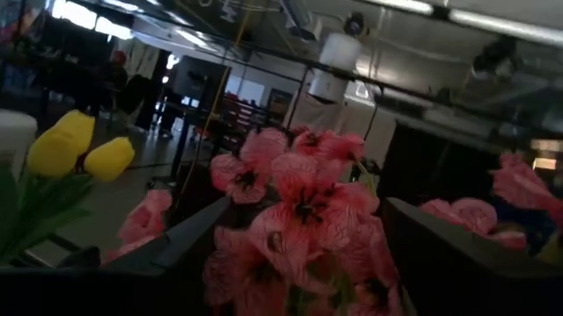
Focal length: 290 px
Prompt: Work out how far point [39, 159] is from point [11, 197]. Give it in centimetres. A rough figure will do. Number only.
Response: 5

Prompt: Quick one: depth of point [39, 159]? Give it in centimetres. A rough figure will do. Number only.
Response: 24

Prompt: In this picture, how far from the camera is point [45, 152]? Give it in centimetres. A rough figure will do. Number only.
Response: 24

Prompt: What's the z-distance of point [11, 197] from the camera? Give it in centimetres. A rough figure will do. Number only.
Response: 25

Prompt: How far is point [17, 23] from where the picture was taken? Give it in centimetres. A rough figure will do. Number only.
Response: 338

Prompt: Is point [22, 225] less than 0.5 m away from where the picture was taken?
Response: Yes.

